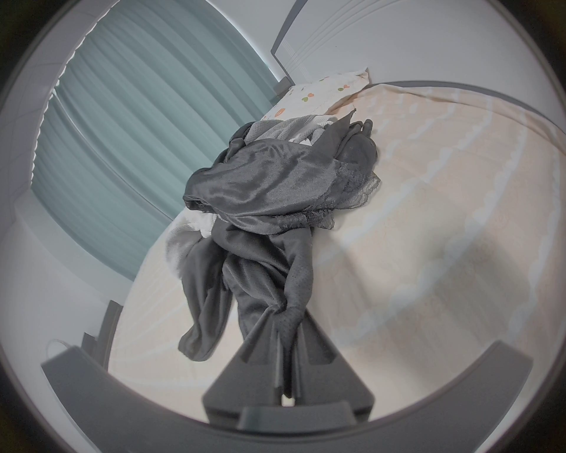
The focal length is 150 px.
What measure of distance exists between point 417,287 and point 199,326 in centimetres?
24.8

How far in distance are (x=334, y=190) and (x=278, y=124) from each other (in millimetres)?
187

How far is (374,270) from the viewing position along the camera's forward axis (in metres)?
0.117

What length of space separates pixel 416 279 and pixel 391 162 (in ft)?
0.520

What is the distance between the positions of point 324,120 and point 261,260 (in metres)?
0.258

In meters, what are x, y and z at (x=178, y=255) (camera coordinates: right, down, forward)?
(-0.192, 0.054, 0.247)

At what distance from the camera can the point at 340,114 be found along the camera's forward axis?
37.9 cm

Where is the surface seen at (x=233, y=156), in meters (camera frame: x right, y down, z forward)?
(-0.075, -0.108, 0.218)

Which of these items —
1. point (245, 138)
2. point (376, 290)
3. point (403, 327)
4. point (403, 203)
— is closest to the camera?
point (403, 327)

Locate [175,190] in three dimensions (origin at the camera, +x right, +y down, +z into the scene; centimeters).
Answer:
(-108.8, -37.2, 133.6)

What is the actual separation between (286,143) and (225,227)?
5.52 inches

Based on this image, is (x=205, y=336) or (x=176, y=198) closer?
(x=205, y=336)

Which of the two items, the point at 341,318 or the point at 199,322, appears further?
the point at 199,322

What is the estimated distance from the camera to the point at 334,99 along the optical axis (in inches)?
15.49

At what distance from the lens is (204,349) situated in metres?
0.155

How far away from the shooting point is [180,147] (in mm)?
1130

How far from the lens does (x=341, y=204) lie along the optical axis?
0.162 m

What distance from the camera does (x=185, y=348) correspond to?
154 mm

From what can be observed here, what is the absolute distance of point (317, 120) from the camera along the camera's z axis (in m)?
0.234

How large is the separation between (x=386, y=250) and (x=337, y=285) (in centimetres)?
5.4

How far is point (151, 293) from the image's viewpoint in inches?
17.87

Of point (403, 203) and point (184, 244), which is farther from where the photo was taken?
point (184, 244)

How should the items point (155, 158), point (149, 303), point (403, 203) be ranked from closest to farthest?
point (403, 203)
point (149, 303)
point (155, 158)
